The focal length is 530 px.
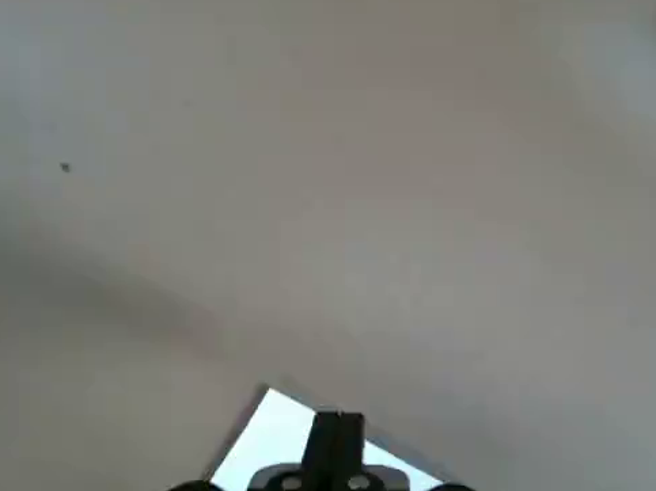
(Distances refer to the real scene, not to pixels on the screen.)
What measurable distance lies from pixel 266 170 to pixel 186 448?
14.0 cm

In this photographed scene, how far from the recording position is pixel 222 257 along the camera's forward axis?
25.8 centimetres

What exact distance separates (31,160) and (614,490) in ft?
1.21

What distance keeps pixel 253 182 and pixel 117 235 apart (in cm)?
6.6

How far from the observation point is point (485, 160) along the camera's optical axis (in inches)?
11.23

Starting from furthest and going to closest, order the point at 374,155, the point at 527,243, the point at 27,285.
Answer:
the point at 527,243 → the point at 374,155 → the point at 27,285

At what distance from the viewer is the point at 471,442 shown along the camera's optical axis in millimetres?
288

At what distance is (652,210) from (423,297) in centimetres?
16.0

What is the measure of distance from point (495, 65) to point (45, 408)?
281 mm

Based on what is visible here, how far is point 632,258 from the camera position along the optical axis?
0.31 m

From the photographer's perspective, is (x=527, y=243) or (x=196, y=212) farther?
(x=527, y=243)

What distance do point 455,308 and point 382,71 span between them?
131 mm

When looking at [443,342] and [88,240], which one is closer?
[88,240]

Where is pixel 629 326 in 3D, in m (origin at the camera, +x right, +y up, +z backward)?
(0.186, -0.050, -0.308)

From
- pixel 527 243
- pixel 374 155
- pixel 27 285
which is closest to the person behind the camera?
pixel 27 285

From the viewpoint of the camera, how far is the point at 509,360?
0.956 ft

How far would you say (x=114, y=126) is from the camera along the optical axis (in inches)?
9.71

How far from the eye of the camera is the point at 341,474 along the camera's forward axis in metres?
0.11

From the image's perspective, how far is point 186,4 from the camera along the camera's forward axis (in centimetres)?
25.1

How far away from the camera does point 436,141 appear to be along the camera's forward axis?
0.914 ft

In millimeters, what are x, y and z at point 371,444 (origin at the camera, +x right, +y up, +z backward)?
(23, -106, -275)

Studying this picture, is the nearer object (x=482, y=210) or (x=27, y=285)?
(x=27, y=285)

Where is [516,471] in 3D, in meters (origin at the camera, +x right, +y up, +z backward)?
(0.111, -0.133, -0.294)
